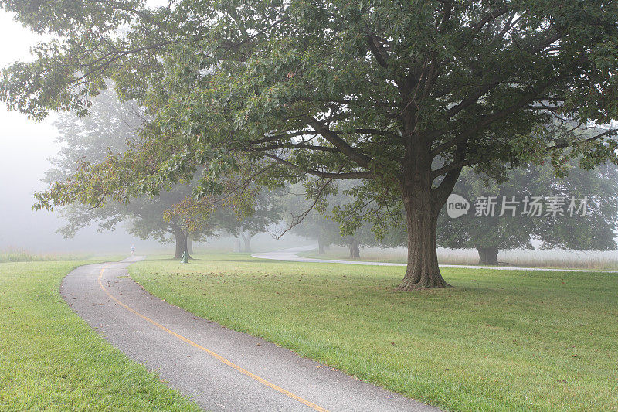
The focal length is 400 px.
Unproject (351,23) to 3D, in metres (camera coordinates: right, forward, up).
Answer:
(0.94, 8.67, 3.99)

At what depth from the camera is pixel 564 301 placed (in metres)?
11.4

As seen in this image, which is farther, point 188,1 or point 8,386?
point 188,1

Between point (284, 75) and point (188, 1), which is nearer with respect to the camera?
point (284, 75)

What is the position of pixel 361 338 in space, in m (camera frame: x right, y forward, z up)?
(0.93, 7.00, -2.33)

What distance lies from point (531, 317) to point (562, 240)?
21128 millimetres

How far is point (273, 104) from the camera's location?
8.06 meters

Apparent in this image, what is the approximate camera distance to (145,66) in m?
13.9

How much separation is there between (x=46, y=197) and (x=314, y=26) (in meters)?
9.57

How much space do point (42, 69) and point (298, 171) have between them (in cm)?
869

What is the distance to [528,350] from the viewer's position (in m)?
6.59

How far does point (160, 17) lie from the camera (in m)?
12.1

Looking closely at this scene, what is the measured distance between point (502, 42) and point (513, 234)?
19.5 metres

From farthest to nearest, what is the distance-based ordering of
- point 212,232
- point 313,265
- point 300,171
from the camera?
point 212,232, point 313,265, point 300,171

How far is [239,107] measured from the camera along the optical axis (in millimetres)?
9492

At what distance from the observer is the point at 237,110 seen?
908cm

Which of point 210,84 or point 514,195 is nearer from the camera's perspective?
point 210,84

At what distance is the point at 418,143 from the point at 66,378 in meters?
11.4

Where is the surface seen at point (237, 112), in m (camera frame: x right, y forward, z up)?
(-1.59, 8.80, 2.08)

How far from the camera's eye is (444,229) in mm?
29562

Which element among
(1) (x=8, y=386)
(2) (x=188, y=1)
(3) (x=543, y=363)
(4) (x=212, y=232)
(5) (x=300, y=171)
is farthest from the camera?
(4) (x=212, y=232)

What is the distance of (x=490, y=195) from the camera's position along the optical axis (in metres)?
27.9

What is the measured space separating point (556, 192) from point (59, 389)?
97.8 ft
